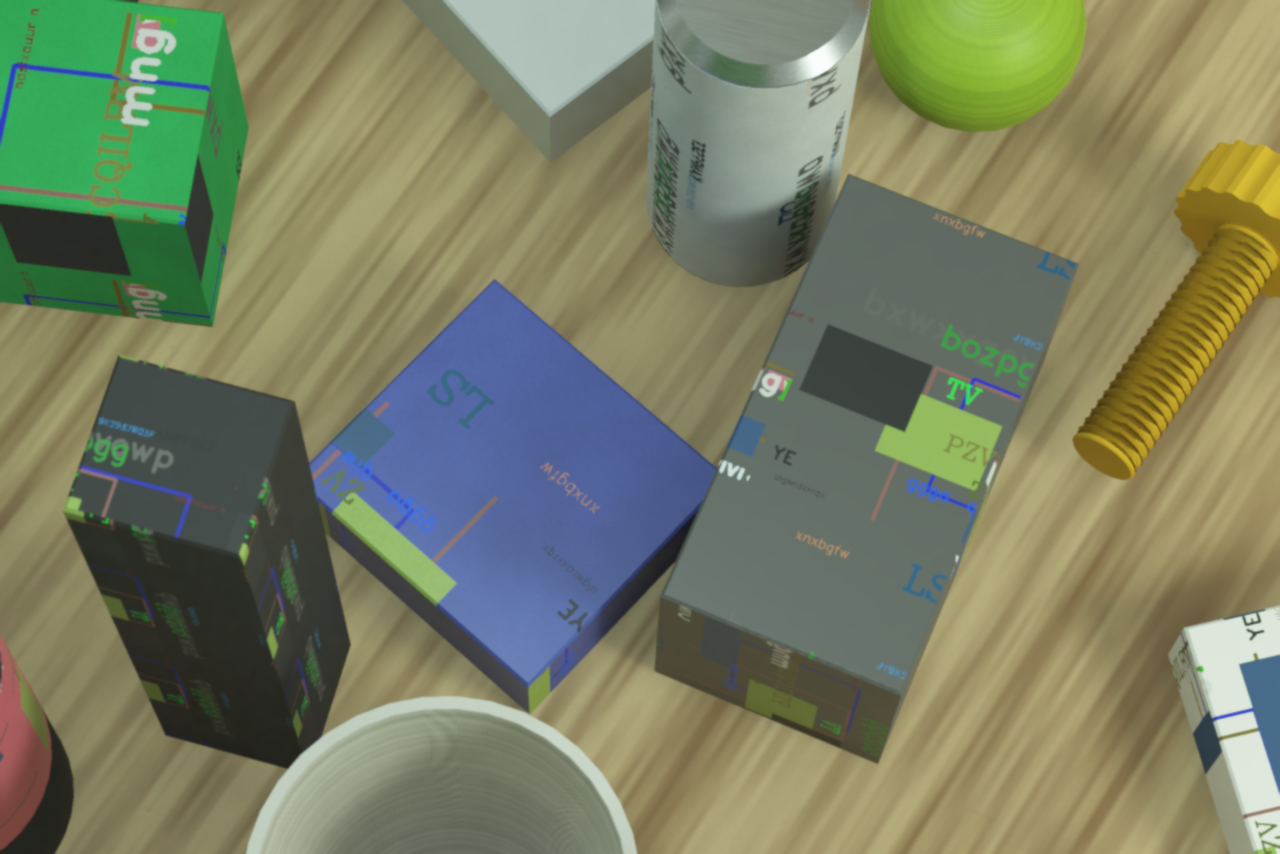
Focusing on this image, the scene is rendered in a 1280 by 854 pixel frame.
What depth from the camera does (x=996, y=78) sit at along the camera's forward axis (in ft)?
2.941

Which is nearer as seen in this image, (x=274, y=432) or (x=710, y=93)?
(x=274, y=432)

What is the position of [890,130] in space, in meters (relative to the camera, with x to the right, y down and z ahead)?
(0.072, -0.085, 0.939)

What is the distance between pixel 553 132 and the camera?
916 millimetres

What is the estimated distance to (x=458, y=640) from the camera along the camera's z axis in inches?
34.30

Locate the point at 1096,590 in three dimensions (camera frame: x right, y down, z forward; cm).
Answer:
(12.5, 4.5, 89.2)

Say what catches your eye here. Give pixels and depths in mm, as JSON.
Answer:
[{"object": "can", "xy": [749, 130], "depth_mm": 822}, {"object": "bolt", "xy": [1199, 307], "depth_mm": 887}]

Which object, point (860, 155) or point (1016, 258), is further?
point (860, 155)

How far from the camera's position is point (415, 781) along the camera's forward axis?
801mm

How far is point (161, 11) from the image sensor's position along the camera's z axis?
86.8cm

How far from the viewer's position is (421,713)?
30.12 inches

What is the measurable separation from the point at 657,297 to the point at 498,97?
75 millimetres

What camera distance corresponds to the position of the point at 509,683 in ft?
2.837

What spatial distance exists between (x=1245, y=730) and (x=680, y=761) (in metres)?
0.149

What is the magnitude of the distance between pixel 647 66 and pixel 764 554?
0.173 metres

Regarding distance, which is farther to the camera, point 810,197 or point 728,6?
point 810,197

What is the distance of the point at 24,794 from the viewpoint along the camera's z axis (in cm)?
80.9

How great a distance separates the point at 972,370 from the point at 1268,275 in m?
0.108
